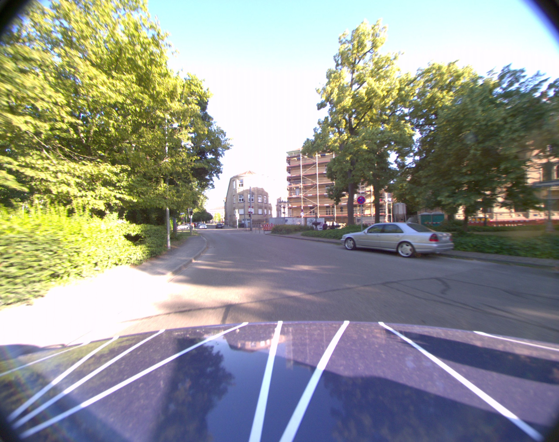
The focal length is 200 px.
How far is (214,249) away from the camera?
13.0m

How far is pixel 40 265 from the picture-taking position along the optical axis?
12.9ft

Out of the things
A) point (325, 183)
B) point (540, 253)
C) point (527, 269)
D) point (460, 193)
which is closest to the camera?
point (527, 269)

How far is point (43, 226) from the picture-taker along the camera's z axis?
4458 millimetres

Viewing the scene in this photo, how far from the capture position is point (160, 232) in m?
8.82

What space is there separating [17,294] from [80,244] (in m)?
1.54

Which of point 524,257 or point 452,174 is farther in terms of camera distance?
point 452,174

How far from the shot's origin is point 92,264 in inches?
203

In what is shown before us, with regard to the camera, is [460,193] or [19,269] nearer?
[19,269]

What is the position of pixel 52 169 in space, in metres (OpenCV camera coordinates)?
(-6.94, -1.63, 5.98)

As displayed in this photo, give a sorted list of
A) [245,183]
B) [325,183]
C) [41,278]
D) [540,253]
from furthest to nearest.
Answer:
[245,183]
[325,183]
[540,253]
[41,278]

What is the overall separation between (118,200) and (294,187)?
33957 mm

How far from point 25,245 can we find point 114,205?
344cm

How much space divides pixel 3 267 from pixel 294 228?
21.8 meters

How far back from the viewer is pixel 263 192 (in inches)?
2455

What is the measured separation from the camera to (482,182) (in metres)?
8.01

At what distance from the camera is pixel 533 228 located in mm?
16143

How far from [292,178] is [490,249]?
34.4 meters

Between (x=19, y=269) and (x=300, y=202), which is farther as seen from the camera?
(x=300, y=202)

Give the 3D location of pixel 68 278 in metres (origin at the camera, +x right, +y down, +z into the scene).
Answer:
(-5.34, 1.39, 4.95)

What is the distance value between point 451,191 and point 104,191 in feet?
47.1

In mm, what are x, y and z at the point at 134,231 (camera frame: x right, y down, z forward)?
(-5229, 306, 7004)

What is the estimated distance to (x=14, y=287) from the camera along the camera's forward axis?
349 centimetres
